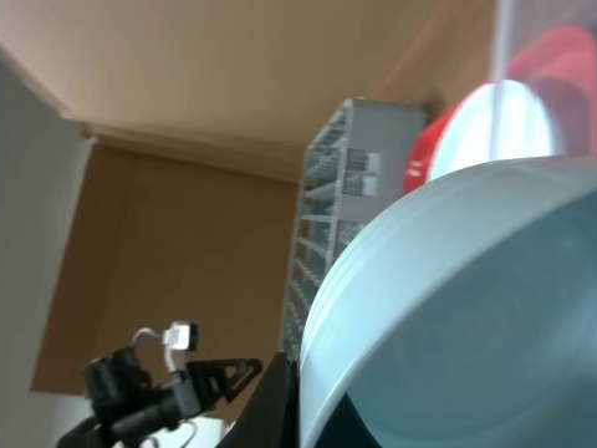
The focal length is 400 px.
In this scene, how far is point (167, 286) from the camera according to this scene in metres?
1.09

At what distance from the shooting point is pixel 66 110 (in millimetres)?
1024

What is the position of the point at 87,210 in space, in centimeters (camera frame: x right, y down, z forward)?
(-58.3, -3.6, 111.2)

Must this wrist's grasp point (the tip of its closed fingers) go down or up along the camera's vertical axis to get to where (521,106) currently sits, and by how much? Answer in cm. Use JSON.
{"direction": "up", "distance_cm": 12.4}

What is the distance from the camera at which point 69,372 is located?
1028 millimetres

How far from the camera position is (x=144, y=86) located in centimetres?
84.2

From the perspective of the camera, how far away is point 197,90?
826 mm

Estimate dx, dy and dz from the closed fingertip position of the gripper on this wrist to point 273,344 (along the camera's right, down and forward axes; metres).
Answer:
(-0.067, 0.281, 0.968)

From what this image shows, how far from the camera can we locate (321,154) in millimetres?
856

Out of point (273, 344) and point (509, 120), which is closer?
point (509, 120)

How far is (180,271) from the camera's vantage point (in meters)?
1.10

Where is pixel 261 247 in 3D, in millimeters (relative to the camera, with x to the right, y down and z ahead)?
(-101, 63, 1116)

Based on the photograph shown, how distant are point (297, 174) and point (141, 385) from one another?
28.08 inches

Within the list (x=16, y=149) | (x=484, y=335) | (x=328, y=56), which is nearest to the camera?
(x=484, y=335)

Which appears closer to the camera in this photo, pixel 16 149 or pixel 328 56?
pixel 328 56

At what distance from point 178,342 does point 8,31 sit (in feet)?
2.15

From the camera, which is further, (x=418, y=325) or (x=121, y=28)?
(x=121, y=28)

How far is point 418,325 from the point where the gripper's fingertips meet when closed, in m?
0.04

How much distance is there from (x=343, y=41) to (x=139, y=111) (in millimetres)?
565

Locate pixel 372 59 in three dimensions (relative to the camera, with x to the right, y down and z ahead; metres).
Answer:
(0.120, -0.267, 0.650)

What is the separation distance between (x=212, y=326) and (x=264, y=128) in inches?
20.89

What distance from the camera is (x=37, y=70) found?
2.792ft

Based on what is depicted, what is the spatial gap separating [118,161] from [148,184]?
0.11 m

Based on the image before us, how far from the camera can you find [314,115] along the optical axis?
852mm

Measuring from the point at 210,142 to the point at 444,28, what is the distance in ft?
2.34

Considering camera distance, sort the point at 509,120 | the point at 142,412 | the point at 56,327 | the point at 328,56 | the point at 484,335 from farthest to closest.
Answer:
the point at 56,327
the point at 328,56
the point at 142,412
the point at 509,120
the point at 484,335

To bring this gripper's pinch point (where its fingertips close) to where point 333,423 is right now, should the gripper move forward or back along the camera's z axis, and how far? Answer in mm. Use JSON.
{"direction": "back", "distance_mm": 34}
